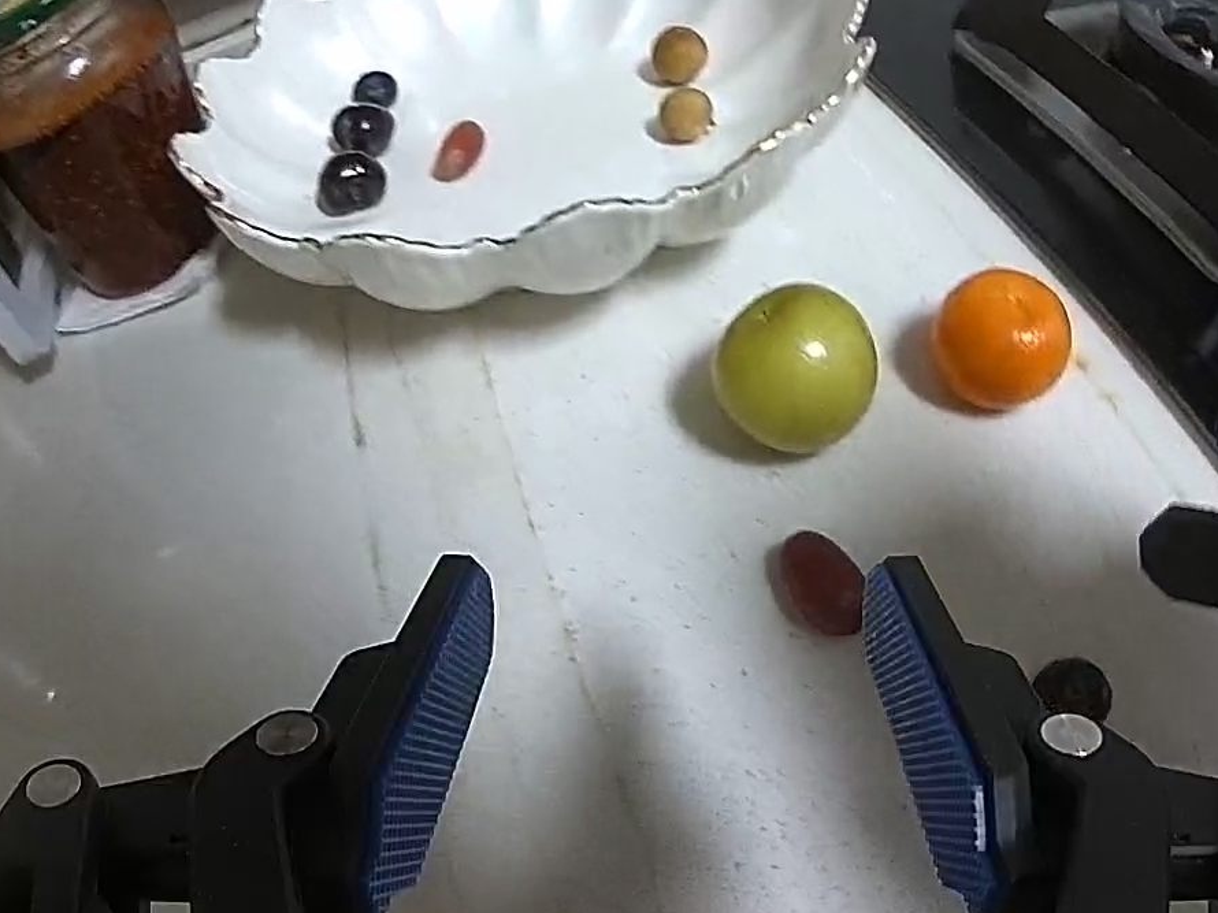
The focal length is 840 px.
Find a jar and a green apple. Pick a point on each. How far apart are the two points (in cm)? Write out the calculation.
Jar: pixel (82, 92), depth ≈ 25.3 cm
Green apple: pixel (797, 357), depth ≈ 22.5 cm
Offset in the image plane ≈ 28.0 cm
Depth offset = 25.3 − 22.5 = 2.8 cm
Straight-line distance = √(offset in the image plane² + depth offset²) = √(28.0² + 2.8²) = 28.1 cm
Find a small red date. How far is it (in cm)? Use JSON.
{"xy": [463, 147], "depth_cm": 33.5}
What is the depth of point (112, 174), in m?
0.280
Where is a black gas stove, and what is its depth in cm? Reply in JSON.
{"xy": [1162, 153], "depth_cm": 28.2}
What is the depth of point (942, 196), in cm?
32.7
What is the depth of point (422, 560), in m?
0.237
